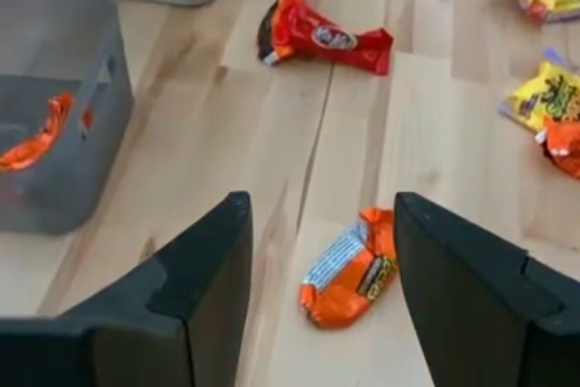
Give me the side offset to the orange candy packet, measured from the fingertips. 1.1 inches right
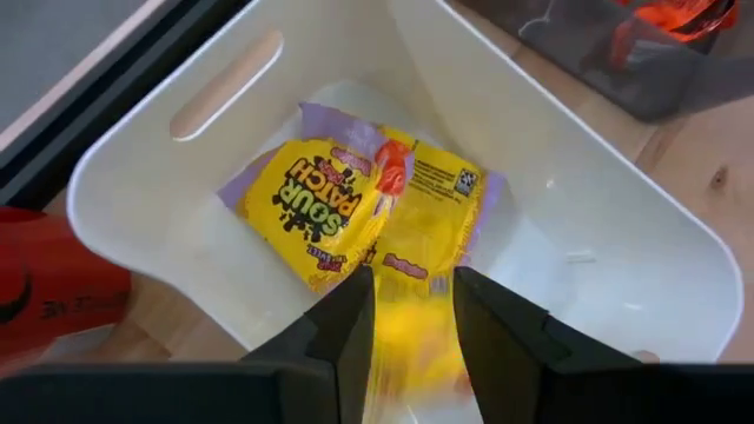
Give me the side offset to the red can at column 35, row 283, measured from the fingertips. 4.8 inches left
